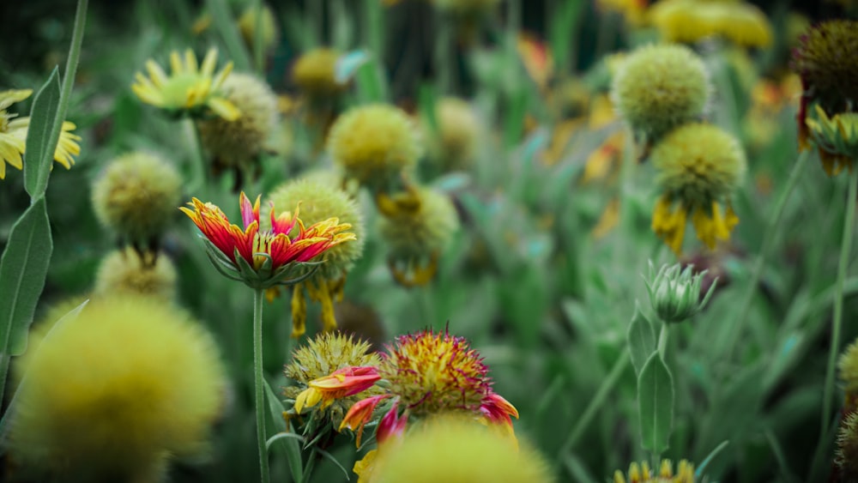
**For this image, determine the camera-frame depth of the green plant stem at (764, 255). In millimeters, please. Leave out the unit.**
357

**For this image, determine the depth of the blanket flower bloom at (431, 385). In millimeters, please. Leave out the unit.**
262

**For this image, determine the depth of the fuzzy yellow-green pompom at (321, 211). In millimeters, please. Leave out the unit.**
311

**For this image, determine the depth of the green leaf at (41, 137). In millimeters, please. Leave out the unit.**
286

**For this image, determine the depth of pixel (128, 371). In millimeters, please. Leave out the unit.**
213

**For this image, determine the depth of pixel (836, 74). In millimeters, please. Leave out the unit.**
332

